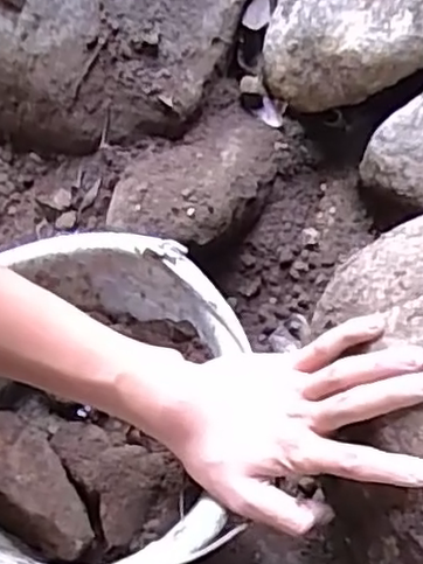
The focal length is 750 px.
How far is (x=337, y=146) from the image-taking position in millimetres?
680

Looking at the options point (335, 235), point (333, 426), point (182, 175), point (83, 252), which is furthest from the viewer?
point (335, 235)

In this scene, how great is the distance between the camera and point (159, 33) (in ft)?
2.082

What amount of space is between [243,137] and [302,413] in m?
0.302

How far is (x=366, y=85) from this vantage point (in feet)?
2.014

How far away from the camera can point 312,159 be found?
0.693 m

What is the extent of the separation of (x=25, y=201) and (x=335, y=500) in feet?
1.387

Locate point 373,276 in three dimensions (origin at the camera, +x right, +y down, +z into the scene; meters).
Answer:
(0.097, -0.003, 0.454)

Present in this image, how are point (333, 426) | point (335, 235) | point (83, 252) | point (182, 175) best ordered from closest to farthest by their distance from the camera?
point (333, 426) < point (83, 252) < point (182, 175) < point (335, 235)

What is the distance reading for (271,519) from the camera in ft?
1.421

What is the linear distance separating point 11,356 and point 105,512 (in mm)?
171

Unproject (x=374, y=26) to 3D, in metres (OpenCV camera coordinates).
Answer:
(0.127, -0.200, 0.593)

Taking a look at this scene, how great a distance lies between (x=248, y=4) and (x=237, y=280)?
24.5cm

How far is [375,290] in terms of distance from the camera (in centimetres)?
44.6

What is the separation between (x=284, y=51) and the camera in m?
0.653

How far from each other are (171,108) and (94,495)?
31.8 centimetres

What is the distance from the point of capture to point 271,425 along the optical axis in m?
0.448

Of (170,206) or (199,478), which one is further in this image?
(170,206)

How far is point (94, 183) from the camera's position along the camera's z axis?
2.195 ft

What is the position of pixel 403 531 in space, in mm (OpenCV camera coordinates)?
(104, 136, 407)

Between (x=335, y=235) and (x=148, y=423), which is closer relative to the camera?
(x=148, y=423)

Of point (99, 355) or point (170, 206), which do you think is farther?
point (170, 206)

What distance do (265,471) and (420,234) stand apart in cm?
17.1
